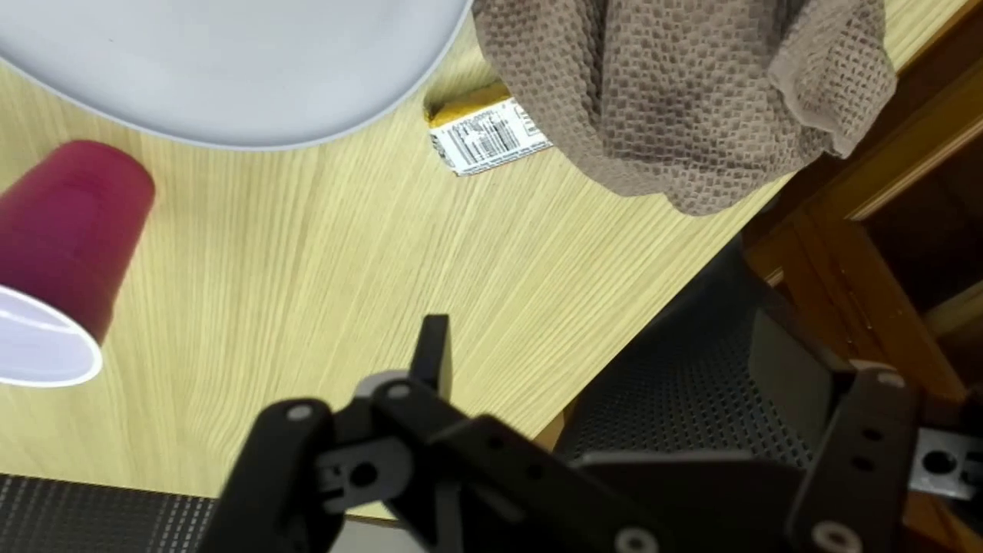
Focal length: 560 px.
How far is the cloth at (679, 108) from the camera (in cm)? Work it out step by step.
True span: about 15.5 cm
Edges: (523, 108), (883, 108)
Span in pixels = 883 - 523 = 360 px
Depth = focal length * true span / span in pixels = 560 * 15.5 / 360 = 24.1 cm
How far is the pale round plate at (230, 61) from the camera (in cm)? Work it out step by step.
True span: about 19.6 cm
Edges: (24, 75), (426, 75)
Span in pixels = 426 - 24 = 402 px
Depth = focal length * true span / span in pixels = 560 * 19.6 / 402 = 27.3 cm
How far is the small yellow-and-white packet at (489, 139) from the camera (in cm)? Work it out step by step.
True span: about 4.0 cm
Edges: (471, 93), (500, 165)
Span in pixels = sqrt((500 - 471)^2 + (165 - 93)^2) = 78 px
Depth = focal length * true span / span in pixels = 560 * 4.0 / 78 = 28.7 cm
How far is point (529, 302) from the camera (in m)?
0.445
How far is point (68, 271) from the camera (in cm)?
27.0
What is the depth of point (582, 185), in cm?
35.5
